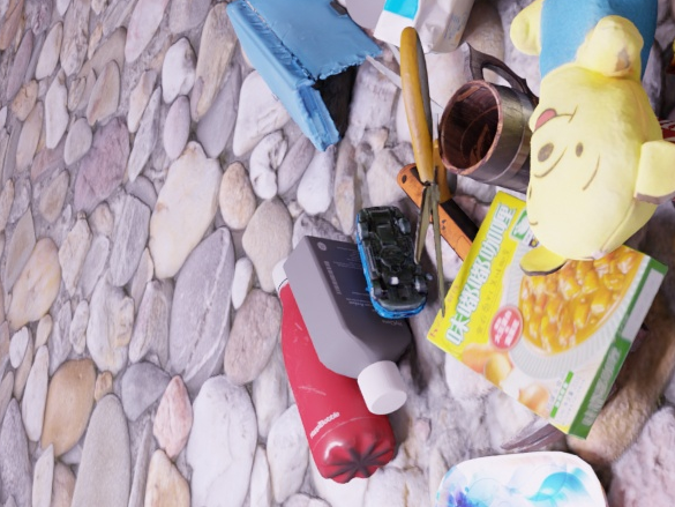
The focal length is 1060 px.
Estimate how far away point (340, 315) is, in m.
0.935
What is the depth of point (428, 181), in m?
0.821
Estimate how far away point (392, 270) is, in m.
0.945
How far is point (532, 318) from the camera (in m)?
0.762
